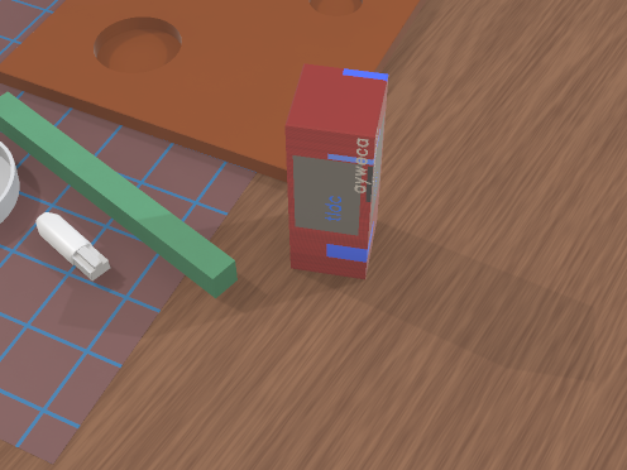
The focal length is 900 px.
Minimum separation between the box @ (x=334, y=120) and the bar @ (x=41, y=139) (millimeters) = 28
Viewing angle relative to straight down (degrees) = 39
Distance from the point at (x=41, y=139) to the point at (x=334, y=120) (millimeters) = 198
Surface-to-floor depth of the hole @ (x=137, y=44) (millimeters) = 10
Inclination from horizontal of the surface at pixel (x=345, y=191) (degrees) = 90
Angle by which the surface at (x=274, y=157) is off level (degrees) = 1
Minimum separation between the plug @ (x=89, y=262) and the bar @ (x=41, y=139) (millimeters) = 21
